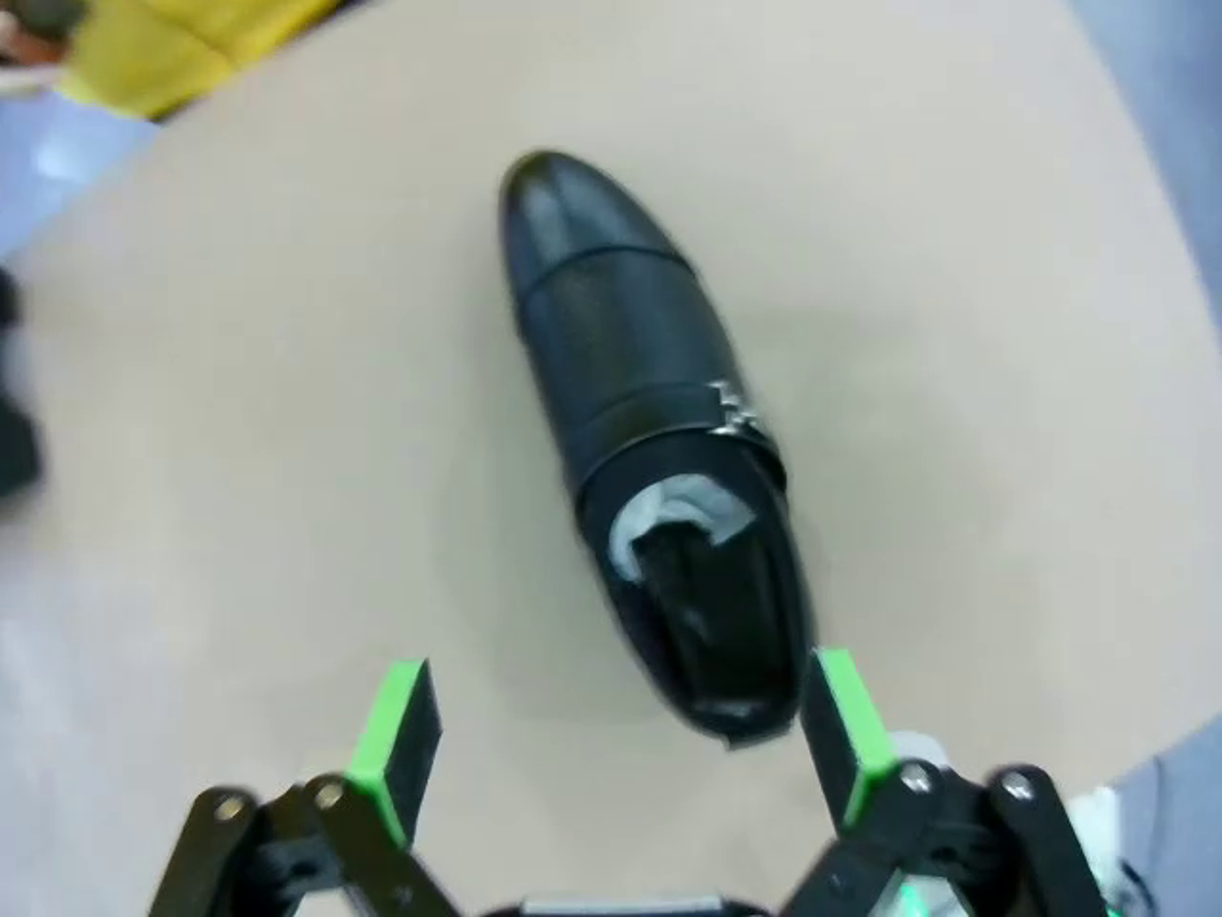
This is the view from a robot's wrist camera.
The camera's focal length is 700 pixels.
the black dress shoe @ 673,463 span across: 0.071 m
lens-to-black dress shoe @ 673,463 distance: 0.233 m
